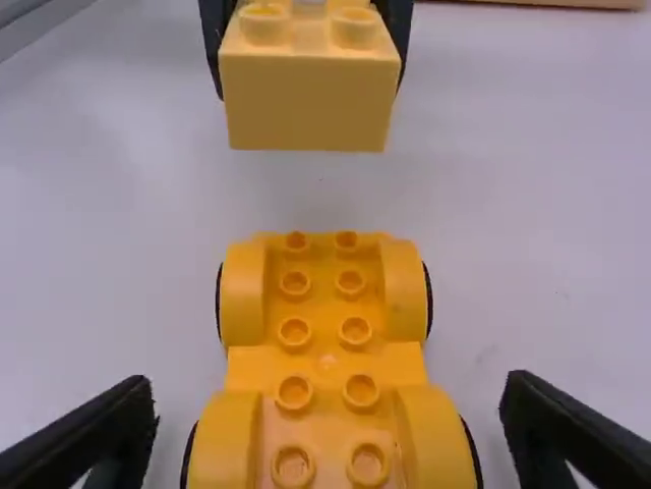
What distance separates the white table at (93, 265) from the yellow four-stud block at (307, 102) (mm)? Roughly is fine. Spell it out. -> One hundred twenty millimetres
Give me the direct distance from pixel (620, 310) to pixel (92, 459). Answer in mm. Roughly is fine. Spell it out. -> One hundred sixty-three millimetres
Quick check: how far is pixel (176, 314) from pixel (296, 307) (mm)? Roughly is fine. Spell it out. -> Forty-nine millimetres
